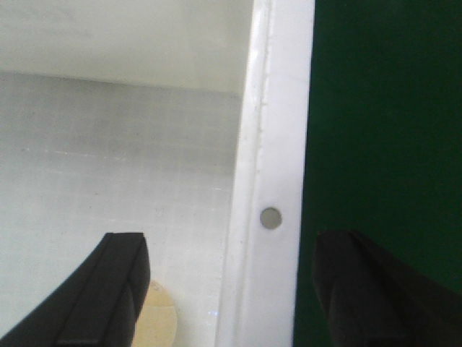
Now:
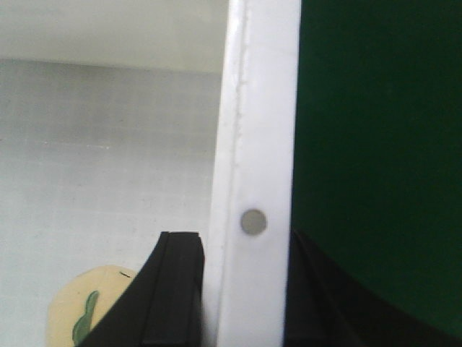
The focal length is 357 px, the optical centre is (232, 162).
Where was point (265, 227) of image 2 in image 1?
[280, 222]
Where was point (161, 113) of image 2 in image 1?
[176, 129]
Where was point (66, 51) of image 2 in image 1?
[91, 70]
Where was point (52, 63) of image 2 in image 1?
[77, 81]
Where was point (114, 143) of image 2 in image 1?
[132, 155]
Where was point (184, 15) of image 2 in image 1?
[203, 41]
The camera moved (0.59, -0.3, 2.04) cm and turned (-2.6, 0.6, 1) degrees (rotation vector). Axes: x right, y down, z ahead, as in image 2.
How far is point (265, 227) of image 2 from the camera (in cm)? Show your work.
In image 1: (280, 222)
Lens distortion: small
Without the rotation = (280, 222) rotated by (2.6, -0.6, -1) degrees = (277, 205)
Disparity in y = 205 − 227 = -22 px
Pixels from centre = 205 − 162 = 43 px
Depth = (focal length × move down − pixels from centre × move ahead) ÷ disparity = (357 × (-0.3) − 43 × 2.04) ÷ (-22) = (-107.1 − 87.72) ÷ (-22) = -194.82 ÷ (-22) = 8.9 cm
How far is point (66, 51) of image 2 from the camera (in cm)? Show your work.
In image 1: (91, 70)
Lens distortion: small
Without the rotation = (91, 70) rotated by (2.6, -0.6, -1) degrees = (83, 55)
Disparity in x = 83 − 66 = 17 px
Pixels from centre = 83 − 232 = -149 px
Depth = (focal length × move right − pixels from centre × move ahead) ÷ disparity = (357 × 0.59 − (-149) × 2.04) ÷ 17 = (210.63 − (-303.96)) ÷ 17 = 514.59 ÷ 17 = 30.3 cm
